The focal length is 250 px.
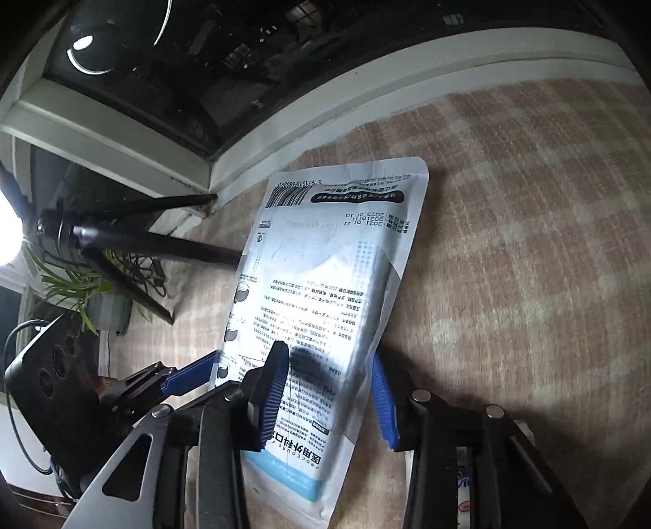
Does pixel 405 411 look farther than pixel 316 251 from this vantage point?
No

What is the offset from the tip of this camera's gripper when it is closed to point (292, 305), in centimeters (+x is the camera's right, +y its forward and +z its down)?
(-1.9, 0.0, -2.4)

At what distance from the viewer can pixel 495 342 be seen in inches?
3.61

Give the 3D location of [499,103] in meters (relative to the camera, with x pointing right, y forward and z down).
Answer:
(0.117, 0.107, -0.122)

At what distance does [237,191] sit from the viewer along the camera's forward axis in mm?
244

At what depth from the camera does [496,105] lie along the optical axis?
0.108 m

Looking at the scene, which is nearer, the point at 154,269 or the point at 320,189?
the point at 320,189

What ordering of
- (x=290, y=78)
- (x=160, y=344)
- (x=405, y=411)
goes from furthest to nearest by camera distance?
(x=160, y=344), (x=290, y=78), (x=405, y=411)

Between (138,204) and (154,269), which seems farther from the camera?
(154,269)

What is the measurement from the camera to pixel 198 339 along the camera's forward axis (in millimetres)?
221

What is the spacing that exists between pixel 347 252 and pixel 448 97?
14.4 centimetres

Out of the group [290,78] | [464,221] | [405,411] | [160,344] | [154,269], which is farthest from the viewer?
[154,269]

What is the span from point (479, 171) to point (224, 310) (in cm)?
21.6

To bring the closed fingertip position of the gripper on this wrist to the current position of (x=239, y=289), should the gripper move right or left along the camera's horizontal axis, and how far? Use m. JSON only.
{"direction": "left", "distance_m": 0.054}

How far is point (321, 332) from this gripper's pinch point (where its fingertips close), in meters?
0.016

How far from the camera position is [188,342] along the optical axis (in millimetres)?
232

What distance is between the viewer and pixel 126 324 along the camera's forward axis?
1.366ft

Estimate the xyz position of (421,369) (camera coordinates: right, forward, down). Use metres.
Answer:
(0.045, 0.108, 0.041)

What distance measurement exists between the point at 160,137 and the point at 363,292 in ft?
0.900

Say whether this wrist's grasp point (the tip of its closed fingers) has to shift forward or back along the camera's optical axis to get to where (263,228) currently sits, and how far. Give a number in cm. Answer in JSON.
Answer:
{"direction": "forward", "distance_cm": 2.4}

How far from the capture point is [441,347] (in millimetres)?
106

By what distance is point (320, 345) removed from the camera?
0.119m

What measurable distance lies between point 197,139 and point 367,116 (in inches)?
7.61

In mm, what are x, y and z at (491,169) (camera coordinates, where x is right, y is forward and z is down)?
(92, 107, -63)

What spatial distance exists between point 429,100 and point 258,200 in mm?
170

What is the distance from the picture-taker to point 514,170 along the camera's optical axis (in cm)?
9.9

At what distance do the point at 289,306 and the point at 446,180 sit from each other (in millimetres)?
113
